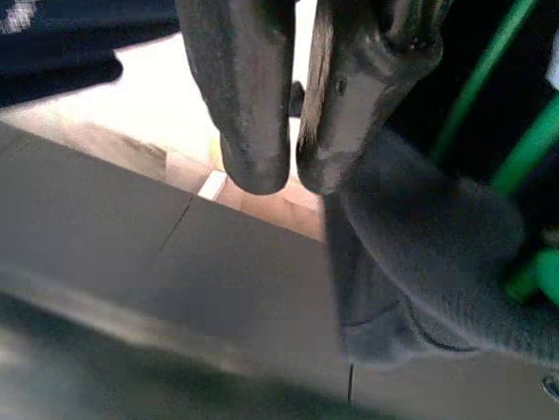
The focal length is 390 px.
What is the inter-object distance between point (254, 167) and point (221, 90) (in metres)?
0.021

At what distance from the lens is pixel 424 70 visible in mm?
61

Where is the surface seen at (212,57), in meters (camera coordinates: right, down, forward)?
(-0.010, -0.023, 0.059)

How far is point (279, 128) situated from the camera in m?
0.070

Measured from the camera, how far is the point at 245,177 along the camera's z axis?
86 millimetres

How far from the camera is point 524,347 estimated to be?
3.13 inches

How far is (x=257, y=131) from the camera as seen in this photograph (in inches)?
2.69

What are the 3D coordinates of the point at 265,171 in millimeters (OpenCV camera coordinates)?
(-3, -8, 82)

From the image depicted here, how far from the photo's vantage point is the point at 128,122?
3.107ft

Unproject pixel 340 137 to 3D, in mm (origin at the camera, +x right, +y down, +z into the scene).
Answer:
(11, -13, 69)

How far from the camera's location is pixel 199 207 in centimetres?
84.0

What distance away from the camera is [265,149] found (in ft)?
0.242

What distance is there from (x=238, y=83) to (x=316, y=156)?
25mm

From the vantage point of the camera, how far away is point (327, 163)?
79mm

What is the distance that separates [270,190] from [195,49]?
0.039 metres
